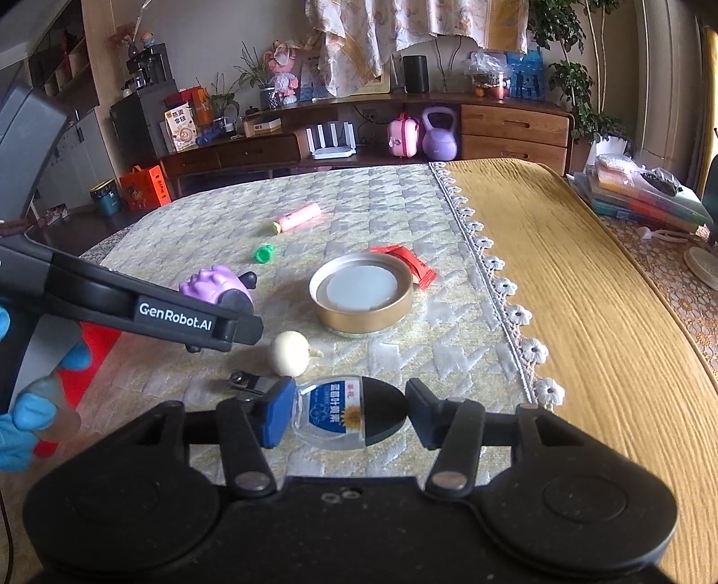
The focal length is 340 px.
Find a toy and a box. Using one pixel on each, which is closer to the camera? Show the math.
Toy: pixel (290, 351), depth ~ 20.6 cm
Box: pixel (146, 187), depth ~ 195.0 cm
Comparison: 20.6 < 195.0
Closer to the camera: toy
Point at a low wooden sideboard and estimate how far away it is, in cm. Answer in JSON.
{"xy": [505, 128], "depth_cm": 119.6}
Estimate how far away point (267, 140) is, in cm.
162.4
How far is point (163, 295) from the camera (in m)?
0.12
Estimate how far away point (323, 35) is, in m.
1.29
